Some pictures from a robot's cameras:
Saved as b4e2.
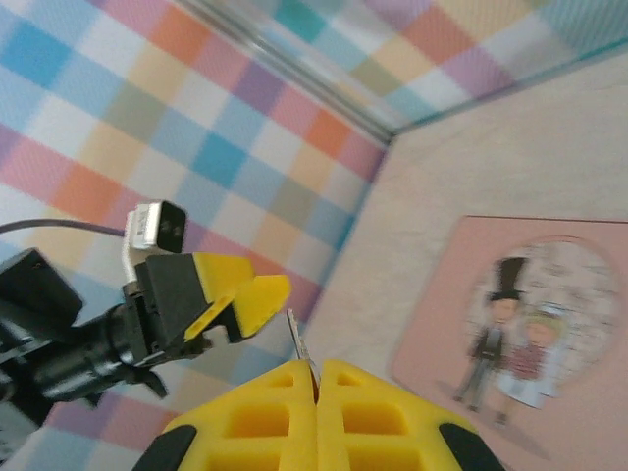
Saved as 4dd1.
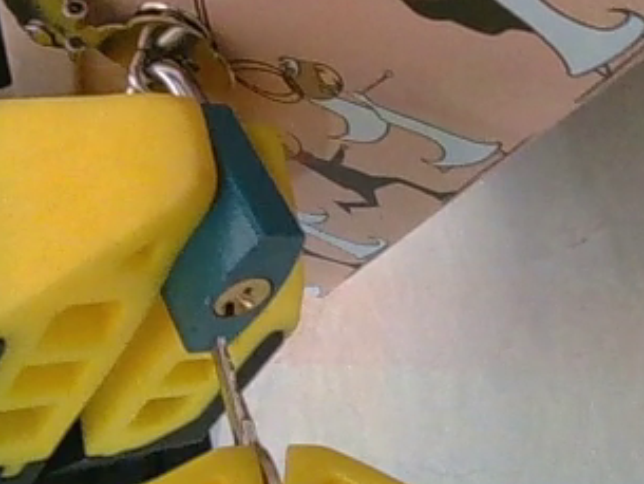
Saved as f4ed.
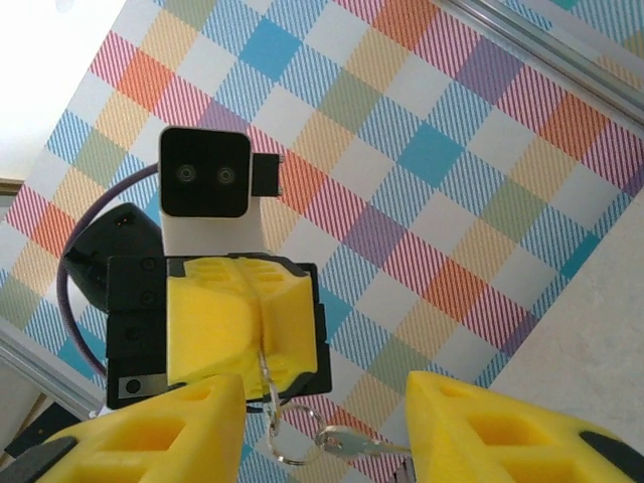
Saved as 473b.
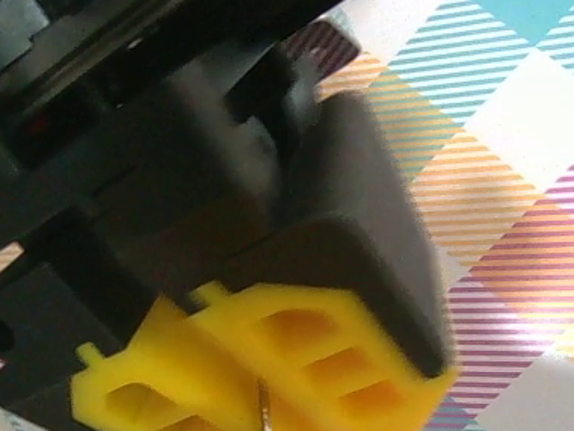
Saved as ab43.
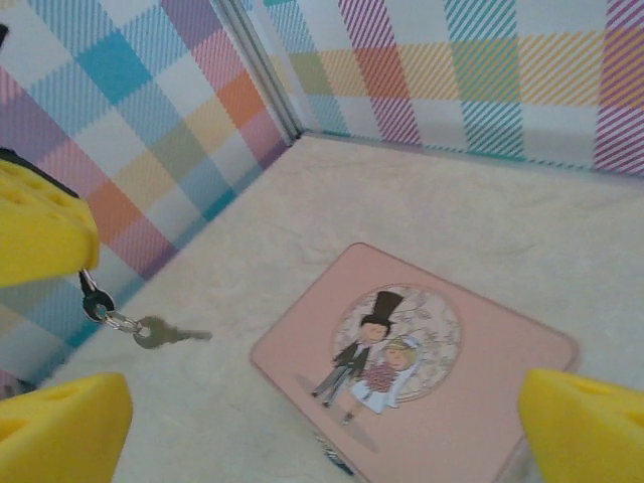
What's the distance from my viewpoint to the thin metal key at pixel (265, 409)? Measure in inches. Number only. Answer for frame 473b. 3.7
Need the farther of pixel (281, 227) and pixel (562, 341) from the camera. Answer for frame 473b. pixel (562, 341)
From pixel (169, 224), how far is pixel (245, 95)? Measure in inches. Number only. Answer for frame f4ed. 23.8
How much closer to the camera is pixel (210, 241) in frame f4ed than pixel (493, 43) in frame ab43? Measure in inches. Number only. 11.2
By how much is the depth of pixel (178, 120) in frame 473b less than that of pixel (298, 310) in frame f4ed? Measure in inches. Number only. 2.6
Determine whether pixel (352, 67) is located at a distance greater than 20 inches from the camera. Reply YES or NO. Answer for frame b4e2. YES
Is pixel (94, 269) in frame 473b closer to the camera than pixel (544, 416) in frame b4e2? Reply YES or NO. YES
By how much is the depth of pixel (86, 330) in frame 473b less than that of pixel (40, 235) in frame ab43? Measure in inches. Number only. 2.4
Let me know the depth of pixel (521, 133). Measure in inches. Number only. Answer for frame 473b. 20.3
